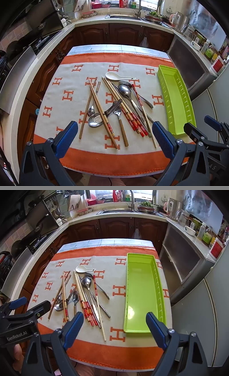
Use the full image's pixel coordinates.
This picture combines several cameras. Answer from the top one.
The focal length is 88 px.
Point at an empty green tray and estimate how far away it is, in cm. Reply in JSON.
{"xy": [176, 98], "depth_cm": 30.9}
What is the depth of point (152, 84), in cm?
34.3
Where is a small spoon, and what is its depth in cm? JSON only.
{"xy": [118, 113], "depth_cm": 28.0}
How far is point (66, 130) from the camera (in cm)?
8.4
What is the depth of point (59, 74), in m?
0.37
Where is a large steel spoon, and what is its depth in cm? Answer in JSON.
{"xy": [126, 89], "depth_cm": 31.4}
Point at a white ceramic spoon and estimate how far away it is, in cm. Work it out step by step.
Pixel: (114, 76)
Opposite edges: (105, 75), (135, 79)
Apparent span = √((135 − 105)² + (79 − 75)²) = 30 px
Actual span ≈ 12.5 cm
Distance = focal length × actual span ÷ apparent span = 88 × 12.5 ÷ 30 = 36.7 cm
